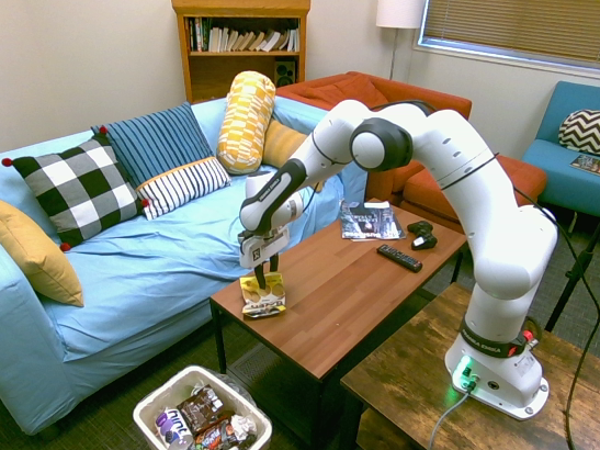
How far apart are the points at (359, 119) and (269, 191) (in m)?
0.271
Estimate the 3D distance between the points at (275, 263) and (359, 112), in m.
0.585
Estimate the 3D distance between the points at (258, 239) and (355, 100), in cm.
48.6
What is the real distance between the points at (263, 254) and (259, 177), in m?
0.227
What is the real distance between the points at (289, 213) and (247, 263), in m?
0.198
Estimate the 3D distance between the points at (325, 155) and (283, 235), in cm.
42.5
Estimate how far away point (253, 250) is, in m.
1.214
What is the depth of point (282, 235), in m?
1.322
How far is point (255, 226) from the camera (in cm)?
107.9
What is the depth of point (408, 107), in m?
0.852
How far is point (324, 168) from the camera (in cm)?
96.5
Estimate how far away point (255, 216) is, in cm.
106.8
